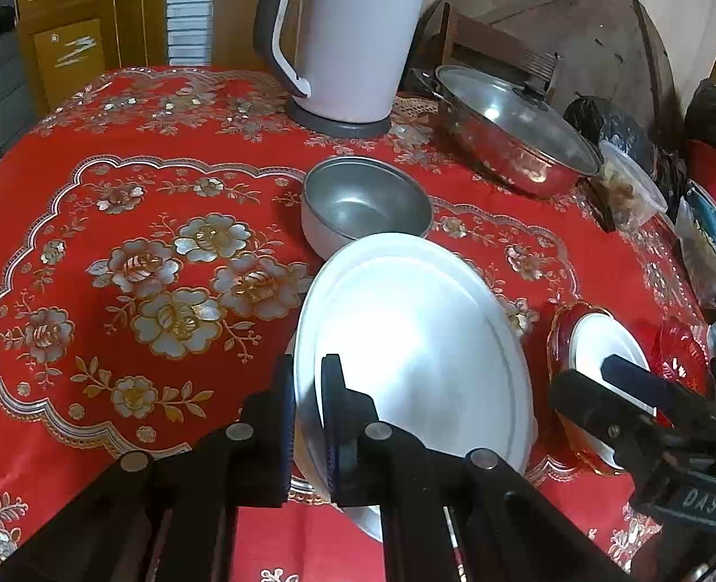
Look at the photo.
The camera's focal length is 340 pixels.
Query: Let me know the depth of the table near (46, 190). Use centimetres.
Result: About 23.4 cm.
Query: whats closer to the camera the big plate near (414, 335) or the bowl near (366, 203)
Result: The closer one is the big plate.
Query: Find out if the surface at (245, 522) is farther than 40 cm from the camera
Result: nope
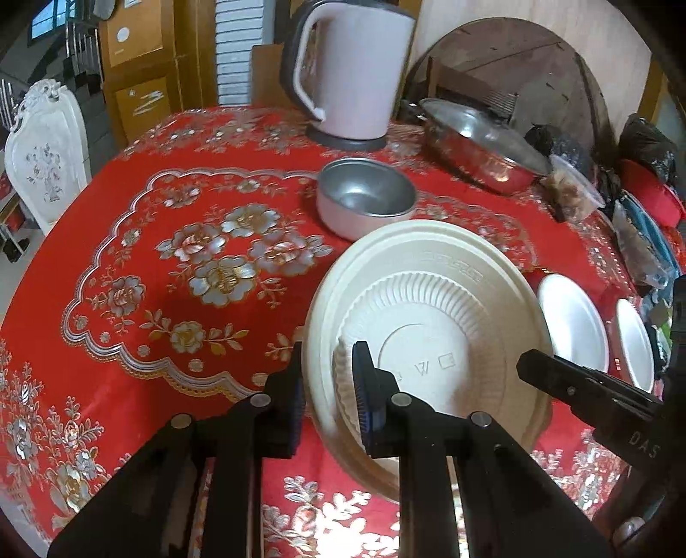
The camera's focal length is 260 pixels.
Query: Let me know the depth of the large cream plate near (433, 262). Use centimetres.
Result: About 15.1 cm.
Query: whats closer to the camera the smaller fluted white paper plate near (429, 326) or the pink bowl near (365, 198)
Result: The closer one is the smaller fluted white paper plate.
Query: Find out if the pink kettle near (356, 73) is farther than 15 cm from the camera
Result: yep
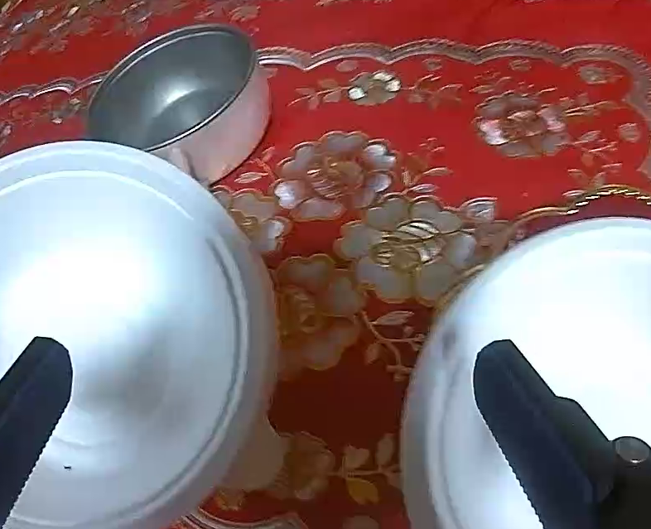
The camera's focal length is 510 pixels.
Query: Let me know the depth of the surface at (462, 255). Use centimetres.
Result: About 21.1 cm.
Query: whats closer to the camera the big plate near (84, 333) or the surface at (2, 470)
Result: The closer one is the surface at (2, 470).
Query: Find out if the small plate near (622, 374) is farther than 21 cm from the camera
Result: nope
